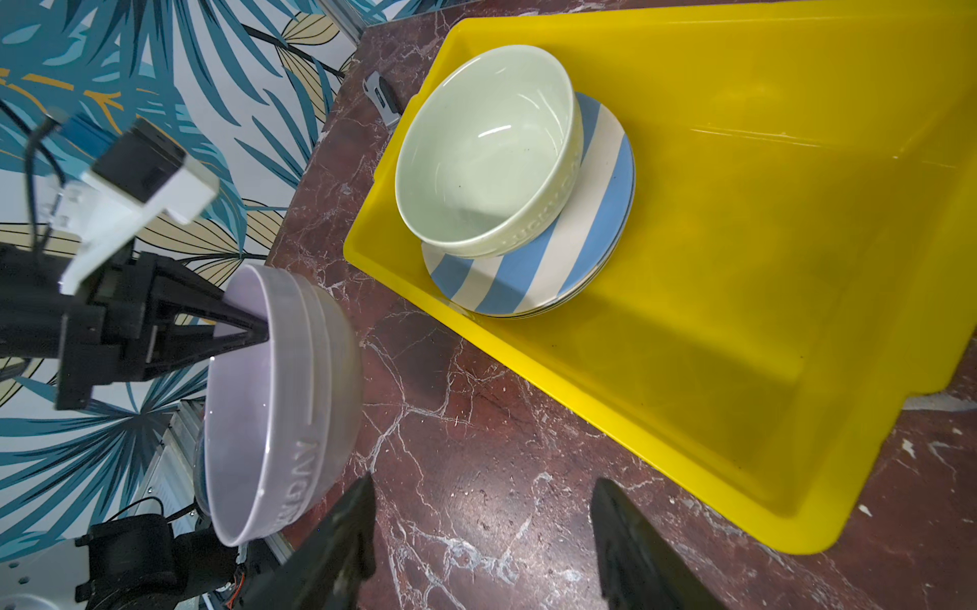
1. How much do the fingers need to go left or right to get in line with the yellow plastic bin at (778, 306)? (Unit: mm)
Right by 205 millimeters.
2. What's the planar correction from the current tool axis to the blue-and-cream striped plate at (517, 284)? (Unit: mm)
Right by 35 millimeters, down by 34 millimeters.
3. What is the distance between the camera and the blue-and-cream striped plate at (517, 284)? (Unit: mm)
About 290 millimeters.
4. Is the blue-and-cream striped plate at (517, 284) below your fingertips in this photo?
No.
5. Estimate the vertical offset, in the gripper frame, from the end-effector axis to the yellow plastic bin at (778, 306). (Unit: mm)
Down by 21 millimeters.
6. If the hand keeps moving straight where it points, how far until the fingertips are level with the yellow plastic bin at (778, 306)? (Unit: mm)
About 141 millimeters.
